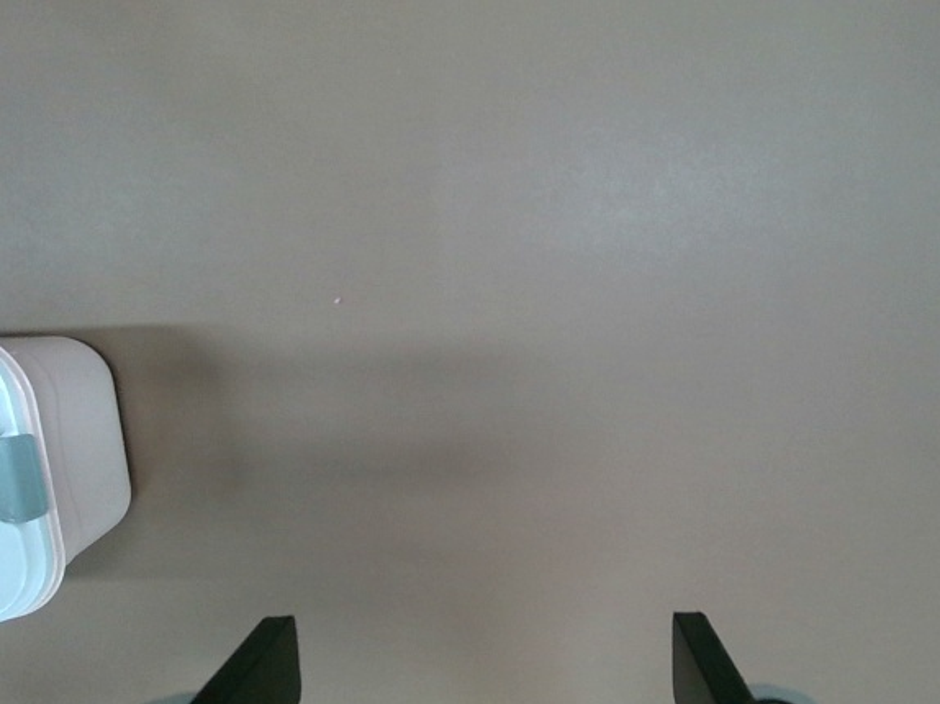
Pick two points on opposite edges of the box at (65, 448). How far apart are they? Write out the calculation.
Actual size: about 20.1 cm
Endpoints: (65, 338), (65, 565)
Size in the image = 565 - 338 = 227 px
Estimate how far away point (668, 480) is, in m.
0.61
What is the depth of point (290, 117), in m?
0.55
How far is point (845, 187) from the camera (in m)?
0.55
